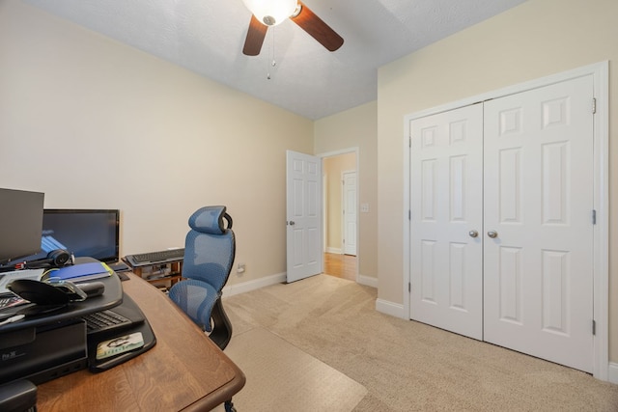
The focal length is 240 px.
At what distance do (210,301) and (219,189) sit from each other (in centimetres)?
205

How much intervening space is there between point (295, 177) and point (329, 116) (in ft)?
4.02

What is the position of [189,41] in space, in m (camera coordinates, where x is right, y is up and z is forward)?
(-1.11, 1.54, 2.23)

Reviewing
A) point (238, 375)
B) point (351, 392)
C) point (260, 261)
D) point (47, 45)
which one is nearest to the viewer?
point (238, 375)

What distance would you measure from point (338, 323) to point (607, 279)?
77.2 inches

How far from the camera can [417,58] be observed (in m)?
2.37

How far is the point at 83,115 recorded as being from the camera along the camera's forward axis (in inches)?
82.5

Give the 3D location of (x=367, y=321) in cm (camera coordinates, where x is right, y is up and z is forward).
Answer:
(58, -116, 240)

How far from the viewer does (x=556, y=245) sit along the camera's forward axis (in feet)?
5.68

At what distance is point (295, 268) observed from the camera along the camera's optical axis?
372cm

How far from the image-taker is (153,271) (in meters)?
2.33

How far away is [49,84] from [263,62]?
5.92 ft

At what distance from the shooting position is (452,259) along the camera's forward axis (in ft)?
7.20

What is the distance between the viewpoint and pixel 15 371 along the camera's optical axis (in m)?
0.53

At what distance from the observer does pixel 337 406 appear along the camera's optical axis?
1380 mm

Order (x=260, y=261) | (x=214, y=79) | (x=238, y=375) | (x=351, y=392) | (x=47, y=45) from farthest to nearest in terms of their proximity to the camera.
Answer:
(x=260, y=261) → (x=214, y=79) → (x=47, y=45) → (x=351, y=392) → (x=238, y=375)

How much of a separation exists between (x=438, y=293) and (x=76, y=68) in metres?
3.80

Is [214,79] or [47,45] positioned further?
[214,79]

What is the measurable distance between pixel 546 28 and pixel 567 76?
1.35 feet

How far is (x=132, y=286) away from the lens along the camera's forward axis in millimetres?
1336

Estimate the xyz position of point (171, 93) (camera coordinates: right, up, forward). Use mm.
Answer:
(-1497, 1229, 2609)

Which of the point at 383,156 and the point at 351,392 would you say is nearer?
the point at 351,392
